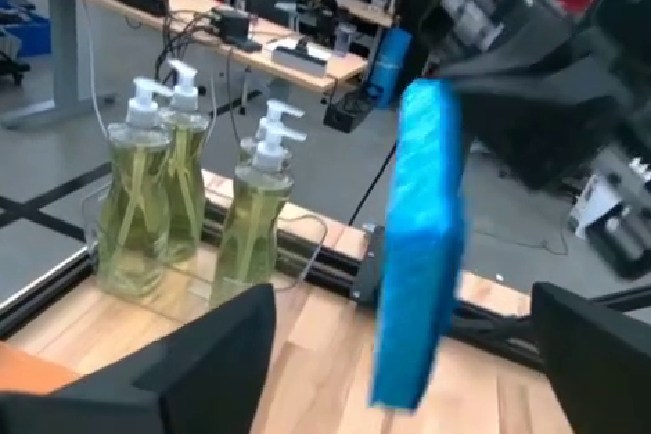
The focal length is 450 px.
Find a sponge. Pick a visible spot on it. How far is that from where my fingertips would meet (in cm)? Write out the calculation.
Where the fingertips would meet: pixel (408, 307), depth ≈ 11.0 cm
Sponge: pixel (416, 239), depth ≈ 9.5 cm
Forward = object depth − fingertip depth = 9.5 − 11.0 = -1.5 cm
Right of the fingertips ≈ 0.0 cm
Down from the fingertips ≈ -1.7 cm
Total distance = √(forward² + right² + down²) = √((-1.5)² + 0.0² + (-1.7)²) = 2.3 cm
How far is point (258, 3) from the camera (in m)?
3.281
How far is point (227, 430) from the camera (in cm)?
7.9
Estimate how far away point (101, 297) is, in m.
0.516
